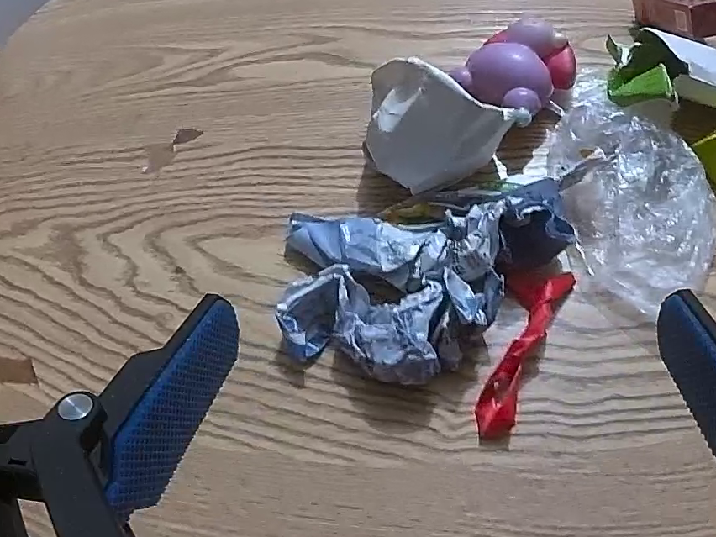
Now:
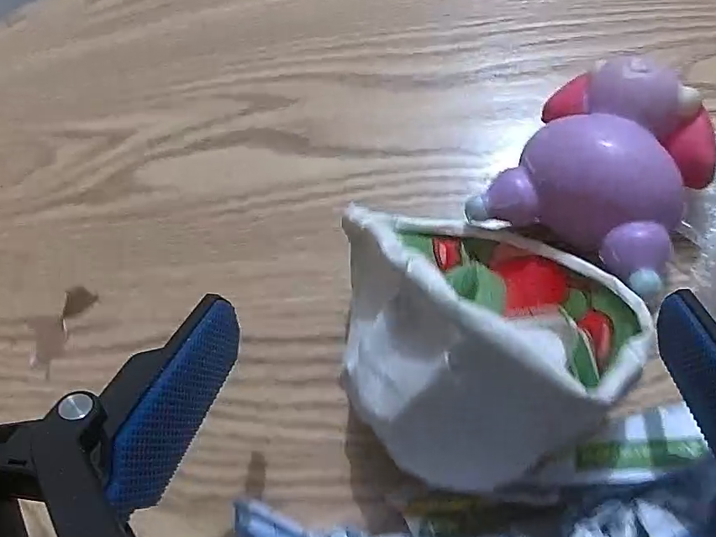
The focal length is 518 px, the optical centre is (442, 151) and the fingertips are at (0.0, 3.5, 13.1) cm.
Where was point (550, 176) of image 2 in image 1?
[479, 68]
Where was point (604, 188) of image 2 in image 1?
[506, 74]
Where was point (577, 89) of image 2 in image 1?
[502, 34]
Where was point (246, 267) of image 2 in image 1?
[306, 115]
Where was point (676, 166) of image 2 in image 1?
[548, 70]
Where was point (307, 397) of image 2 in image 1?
[339, 173]
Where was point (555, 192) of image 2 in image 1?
[481, 75]
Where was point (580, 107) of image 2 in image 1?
[500, 41]
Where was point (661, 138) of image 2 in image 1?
[541, 56]
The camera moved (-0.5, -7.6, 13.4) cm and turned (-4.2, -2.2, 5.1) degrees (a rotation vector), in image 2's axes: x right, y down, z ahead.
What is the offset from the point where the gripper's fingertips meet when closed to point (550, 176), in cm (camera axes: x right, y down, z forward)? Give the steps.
Match in image 1: (479, 68)
Lens distortion: small
Without the rotation = (479, 68) rotated by (4.2, 2.2, -5.1) degrees = (490, 24)
Parallax in y = 24 - 176 = -152 px
Pixels from centre = 24 - 151 = -127 px
Depth = (focal length * move down - pixels from centre * move ahead) / parallax = (518 * (-7.6) - (-127) * 13.4) / (-152) = (-3936.8 - (-1701.8)) / (-152) = -2235 / (-152) = 14.7 cm
Right of the camera = (x - centre x) * depth / focal length = (550 - 442) * 14.7 / 518 = 3.1 cm
Down from the camera = (y - centre y) * depth / focal length = (176 - 151) * 14.7 / 518 = 0.7 cm
From the fingertips = (right, down, depth) - fingertips = (3.1, 0.7, 14.7) - (0.0, 3.5, 13.1) = (3.1, -2.8, 1.6) cm
Would closing now pinch that exact spot? no
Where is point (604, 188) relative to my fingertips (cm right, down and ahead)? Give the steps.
Match in image 1: (506, 74)
Lens distortion: small
Without the rotation = (506, 74) rotated by (4.2, 2.2, -5.1) degrees = (518, 28)
Parallax in y = 28 - 188 = -160 px
Pixels from centre = 28 - 151 = -123 px
Depth = (focal length * move down - pixels from centre * move ahead) / parallax = (518 * (-7.6) - (-123) * 13.4) / (-160) = (-3936.8 - (-1648.2)) / (-160) = -2288.6 / (-160) = 14.3 cm
Right of the camera ≈ 4.7 cm
Down from the camera ≈ 1.1 cm
From the fingertips = (right, down, depth) - fingertips = (4.7, 1.1, 14.3) - (0.0, 3.5, 13.1) = (4.7, -2.4, 1.2) cm
Would closing now pinch that exact spot? no
